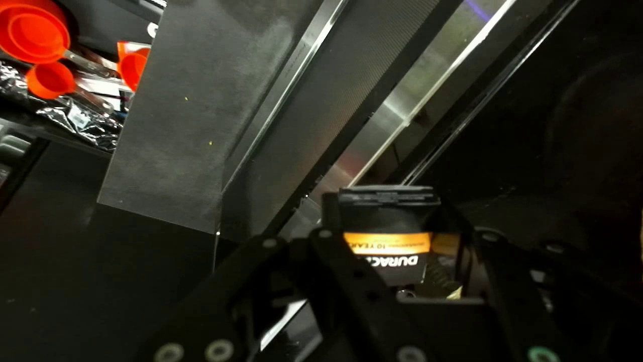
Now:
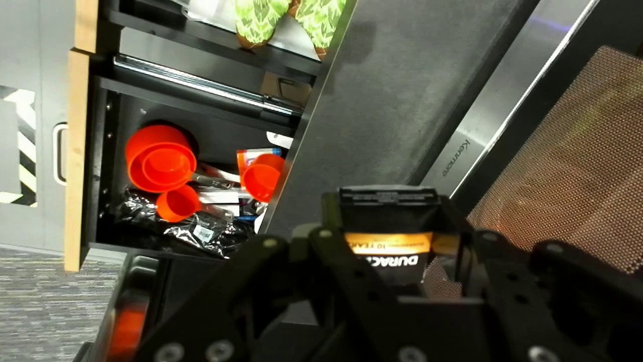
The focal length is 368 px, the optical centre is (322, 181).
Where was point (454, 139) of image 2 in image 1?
[298, 46]
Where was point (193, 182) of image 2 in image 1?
[71, 63]
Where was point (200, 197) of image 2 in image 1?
[79, 82]
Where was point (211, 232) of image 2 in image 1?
[87, 119]
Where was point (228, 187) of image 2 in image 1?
[107, 76]
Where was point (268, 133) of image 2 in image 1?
[149, 25]
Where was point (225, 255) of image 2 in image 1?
[100, 145]
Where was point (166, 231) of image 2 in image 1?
[39, 111]
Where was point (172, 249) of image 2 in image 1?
[44, 128]
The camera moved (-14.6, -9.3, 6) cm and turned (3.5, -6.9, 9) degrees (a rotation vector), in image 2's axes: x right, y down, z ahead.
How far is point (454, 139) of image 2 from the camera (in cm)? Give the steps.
Same point in image 1: (298, 46)
Lens distortion: small
Corrected for the turn = (298, 46) rotated by (-3.5, 6.9, -9) degrees = (324, 73)
Parallax in x = 324 − 454 = -130 px
Pixels from centre = 324 − 322 = 2 px
Depth = (focal length × move right − pixels from centre × move ahead) ÷ parallax = (368 × (-14.6) − 2 × 6) ÷ (-130) = (-5372.8 − 12) ÷ (-130) = -5384.8 ÷ (-130) = 41.4 cm
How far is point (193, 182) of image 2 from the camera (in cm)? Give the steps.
Same point in image 1: (71, 63)
Lens distortion: small
Corrected for the turn = (71, 63) rotated by (-3.5, 6.9, -9) degrees = (122, 128)
Parallax in x = 122 − 193 = -71 px
Pixels from centre = 122 − 322 = -200 px
Depth = (focal length × move right − pixels from centre × move ahead) ÷ parallax = (368 × (-14.6) − (-200) × 6) ÷ (-71) = (-5372.8 − (-1200)) ÷ (-71) = -4172.8 ÷ (-71) = 58.8 cm
